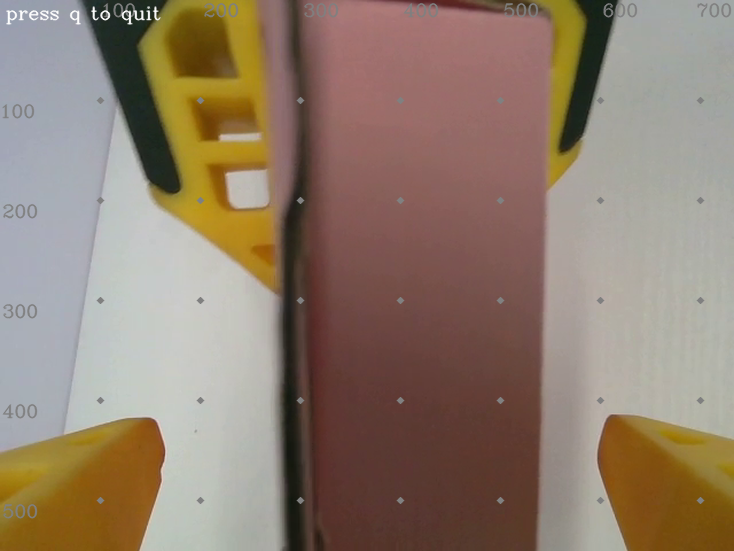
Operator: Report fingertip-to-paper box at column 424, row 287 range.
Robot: That's about 4.9 cm.
